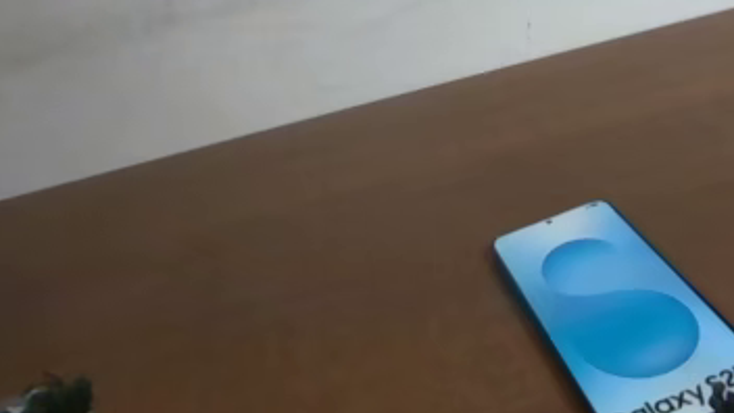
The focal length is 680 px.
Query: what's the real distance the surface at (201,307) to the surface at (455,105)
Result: Around 10.6 in, point to point.
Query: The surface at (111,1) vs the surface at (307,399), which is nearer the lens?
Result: Should be the surface at (307,399).
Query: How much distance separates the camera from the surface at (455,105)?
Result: 22.4 in or so.
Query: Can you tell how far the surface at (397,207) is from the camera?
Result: It's about 18.2 in away.
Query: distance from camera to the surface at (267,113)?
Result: The surface at (267,113) sits about 24.7 in away.
